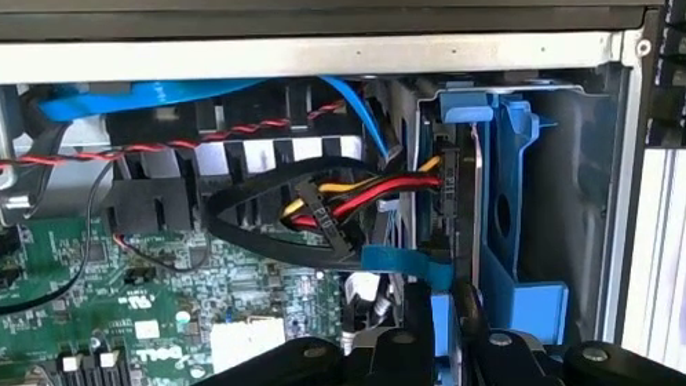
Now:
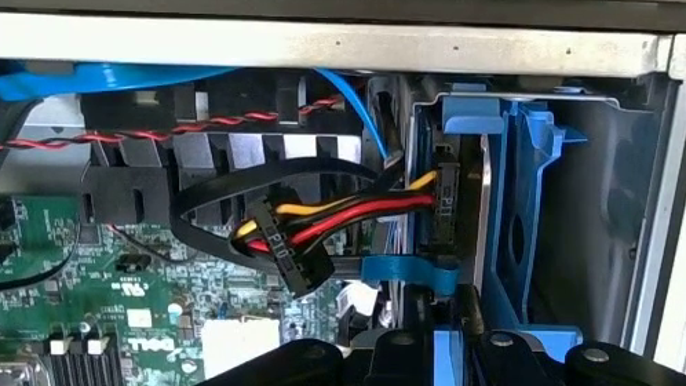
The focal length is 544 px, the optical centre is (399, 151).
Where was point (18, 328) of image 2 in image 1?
[26, 351]
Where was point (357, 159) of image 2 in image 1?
[358, 156]
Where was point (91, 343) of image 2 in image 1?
[103, 357]
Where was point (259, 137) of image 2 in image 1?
[271, 142]
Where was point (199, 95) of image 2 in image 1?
[217, 109]
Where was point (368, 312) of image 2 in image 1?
[371, 298]
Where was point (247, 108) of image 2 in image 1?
[260, 117]
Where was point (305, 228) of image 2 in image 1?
[342, 202]
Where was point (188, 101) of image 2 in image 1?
[209, 114]
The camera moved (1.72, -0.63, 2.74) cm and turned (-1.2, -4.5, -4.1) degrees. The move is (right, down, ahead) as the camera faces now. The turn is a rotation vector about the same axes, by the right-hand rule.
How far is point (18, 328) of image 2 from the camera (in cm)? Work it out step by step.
Same point in image 1: (26, 351)
Lens distortion: small
With the camera's turn undone = (26, 351) rotated by (1.2, 4.5, 4.1) degrees = (76, 305)
Disparity in x = 76 − 18 = 58 px
Pixels from centre = 76 − 399 = -323 px
Depth = (focal length × move right − pixels from centre × move ahead) ÷ disparity = (544 × 1.72 − (-323) × 2.74) ÷ 58 = (935.68 − (-885.02)) ÷ 58 = 1820.7 ÷ 58 = 31.4 cm
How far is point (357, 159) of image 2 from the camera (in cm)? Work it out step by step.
Same point in image 1: (358, 156)
Lens distortion: small
With the camera's turn undone = (358, 156) rotated by (1.2, 4.5, 4.1) degrees = (401, 143)
Disparity in x = 401 − 357 = 44 px
Pixels from centre = 401 − 399 = 2 px
Depth = (focal length × move right − pixels from centre × move ahead) ÷ disparity = (544 × 1.72 − 2 × 2.74) ÷ 44 = (935.68 − 5.48) ÷ 44 = 930.2 ÷ 44 = 21.1 cm
